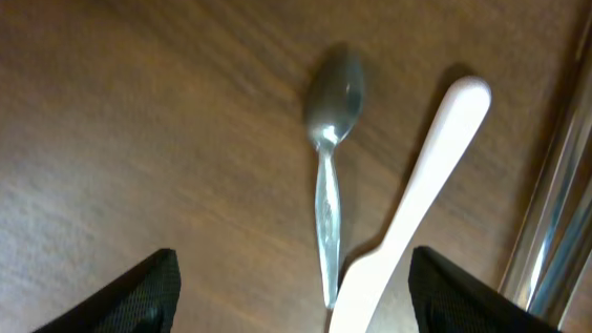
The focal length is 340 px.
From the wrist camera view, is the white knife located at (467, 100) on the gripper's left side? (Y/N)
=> N
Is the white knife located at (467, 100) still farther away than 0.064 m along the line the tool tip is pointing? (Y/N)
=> Y
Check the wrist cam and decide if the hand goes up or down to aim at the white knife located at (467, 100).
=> up
